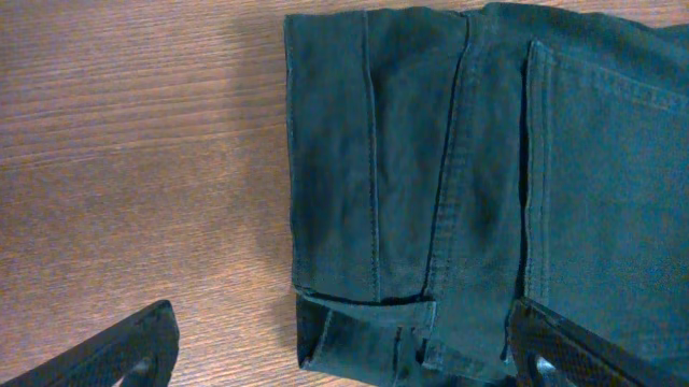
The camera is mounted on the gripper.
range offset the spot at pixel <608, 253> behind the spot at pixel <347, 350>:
2.8 cm
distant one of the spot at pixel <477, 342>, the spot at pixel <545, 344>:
The spot at pixel <477, 342>
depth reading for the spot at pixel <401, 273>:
16.9 cm
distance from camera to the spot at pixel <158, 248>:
18.5 cm
